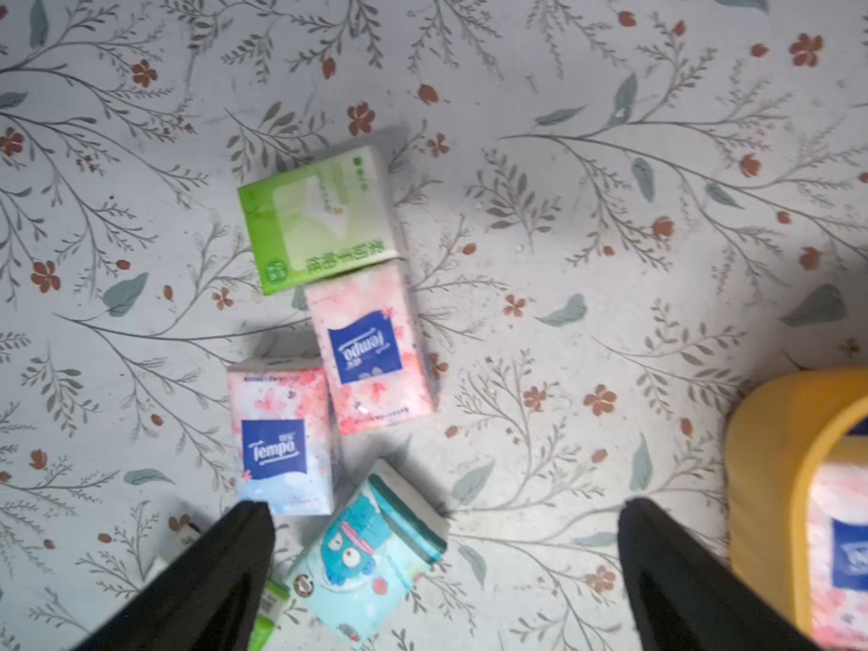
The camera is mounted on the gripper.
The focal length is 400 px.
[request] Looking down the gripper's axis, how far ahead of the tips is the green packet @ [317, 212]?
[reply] around 131 millimetres
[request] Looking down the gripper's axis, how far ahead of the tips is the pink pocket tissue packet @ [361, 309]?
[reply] around 111 millimetres
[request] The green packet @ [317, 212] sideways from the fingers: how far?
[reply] 59 millimetres to the left
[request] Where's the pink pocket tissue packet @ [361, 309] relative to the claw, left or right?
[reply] left
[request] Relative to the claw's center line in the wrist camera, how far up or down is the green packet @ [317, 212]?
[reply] 32 millimetres up
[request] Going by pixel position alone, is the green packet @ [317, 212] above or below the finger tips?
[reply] above
